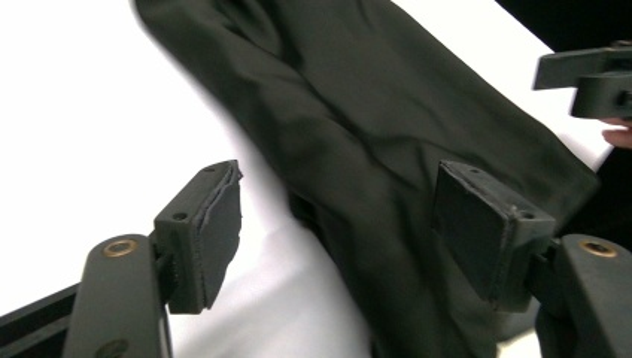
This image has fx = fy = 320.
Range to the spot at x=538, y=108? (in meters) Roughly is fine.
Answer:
It's 0.31m away.
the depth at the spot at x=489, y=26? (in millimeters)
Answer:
Approximately 376mm.
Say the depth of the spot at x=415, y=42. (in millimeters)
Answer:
That's 241mm.
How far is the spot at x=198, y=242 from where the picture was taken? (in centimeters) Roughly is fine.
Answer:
Somewhere near 7cm.
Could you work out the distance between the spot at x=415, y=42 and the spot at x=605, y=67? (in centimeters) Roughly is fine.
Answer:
Roughly 13cm in a straight line.
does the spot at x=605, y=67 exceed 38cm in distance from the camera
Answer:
no
